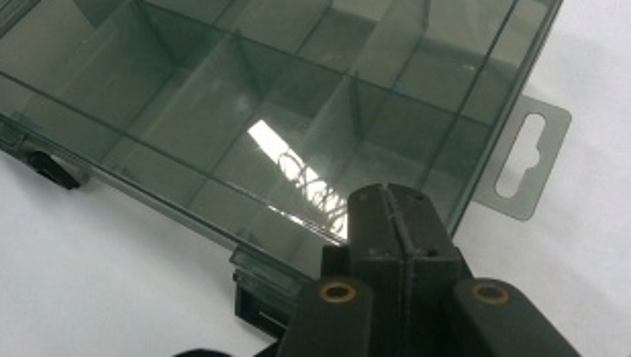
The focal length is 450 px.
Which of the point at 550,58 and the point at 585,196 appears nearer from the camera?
the point at 585,196

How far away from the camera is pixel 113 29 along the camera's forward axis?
0.207 m

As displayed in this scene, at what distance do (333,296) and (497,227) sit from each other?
0.351 feet

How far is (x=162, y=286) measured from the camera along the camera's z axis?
167mm

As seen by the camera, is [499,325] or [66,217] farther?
[66,217]

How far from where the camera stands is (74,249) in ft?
0.589

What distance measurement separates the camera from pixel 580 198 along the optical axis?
0.157 m

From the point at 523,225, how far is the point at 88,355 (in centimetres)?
16.3

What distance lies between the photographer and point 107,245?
17.8cm

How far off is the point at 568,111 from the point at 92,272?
19.8 cm

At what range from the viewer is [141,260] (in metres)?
0.173

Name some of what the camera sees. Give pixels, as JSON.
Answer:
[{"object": "lid", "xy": [250, 72]}, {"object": "latch", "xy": [264, 300]}]

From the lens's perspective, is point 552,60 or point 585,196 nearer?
point 585,196

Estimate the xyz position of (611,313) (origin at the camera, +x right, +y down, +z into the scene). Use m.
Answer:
(0.098, 0.044, 0.137)

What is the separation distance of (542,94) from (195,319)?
163 mm

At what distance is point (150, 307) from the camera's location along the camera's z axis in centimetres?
16.4

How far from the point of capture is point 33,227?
0.187 meters

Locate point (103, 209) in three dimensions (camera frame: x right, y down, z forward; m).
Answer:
(-0.086, 0.013, 0.186)
